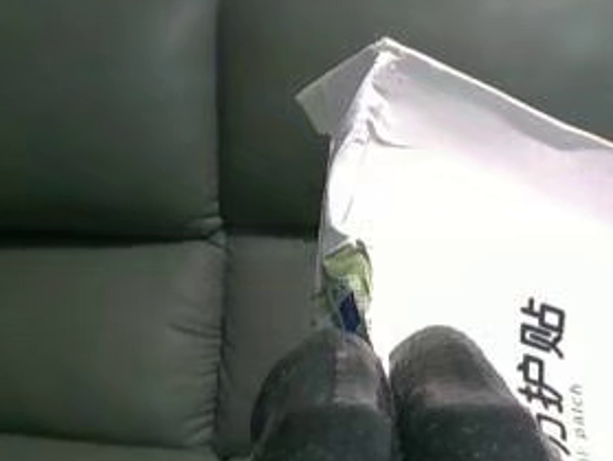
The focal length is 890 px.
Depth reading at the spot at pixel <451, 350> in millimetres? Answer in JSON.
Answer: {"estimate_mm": 87}
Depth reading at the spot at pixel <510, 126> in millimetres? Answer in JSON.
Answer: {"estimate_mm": 141}
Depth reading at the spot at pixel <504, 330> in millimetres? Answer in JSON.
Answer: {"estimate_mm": 125}
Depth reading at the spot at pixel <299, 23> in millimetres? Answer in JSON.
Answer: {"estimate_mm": 950}
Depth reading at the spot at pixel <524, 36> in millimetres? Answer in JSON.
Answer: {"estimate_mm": 897}
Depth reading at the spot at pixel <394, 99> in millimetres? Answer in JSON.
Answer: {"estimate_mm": 141}
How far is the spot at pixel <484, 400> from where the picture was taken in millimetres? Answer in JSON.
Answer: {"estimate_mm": 72}
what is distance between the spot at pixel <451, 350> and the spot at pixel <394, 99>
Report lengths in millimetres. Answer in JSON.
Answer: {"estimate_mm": 63}
